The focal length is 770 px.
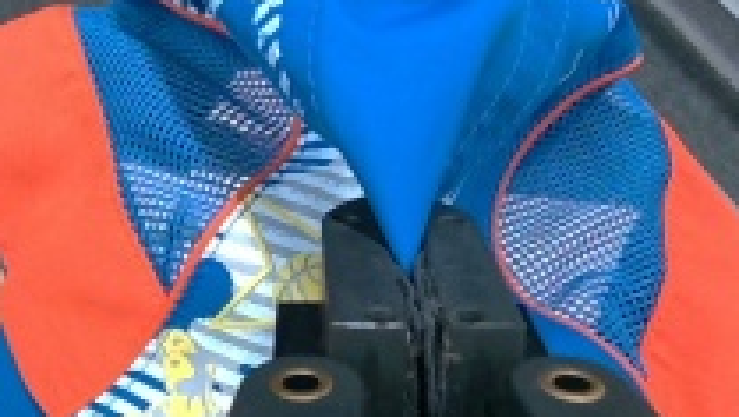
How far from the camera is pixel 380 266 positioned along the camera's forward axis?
0.305ft

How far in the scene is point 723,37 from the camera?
1.54 meters

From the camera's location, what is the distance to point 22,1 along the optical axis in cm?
144.8

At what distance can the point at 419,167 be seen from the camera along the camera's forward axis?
0.330 ft

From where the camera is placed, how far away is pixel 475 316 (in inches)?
3.23

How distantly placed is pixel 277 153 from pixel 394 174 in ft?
0.13

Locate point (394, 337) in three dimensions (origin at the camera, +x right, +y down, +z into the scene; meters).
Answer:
(0.002, 0.013, 0.081)

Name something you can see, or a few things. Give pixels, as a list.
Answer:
- cap (358, 143)

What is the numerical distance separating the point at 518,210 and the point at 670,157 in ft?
0.11

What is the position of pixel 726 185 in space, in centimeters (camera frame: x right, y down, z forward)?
(61.6, -4.0, 136.1)

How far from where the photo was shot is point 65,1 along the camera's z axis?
4.801 ft

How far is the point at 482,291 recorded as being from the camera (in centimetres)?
8.6

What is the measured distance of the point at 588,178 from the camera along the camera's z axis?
0.460ft
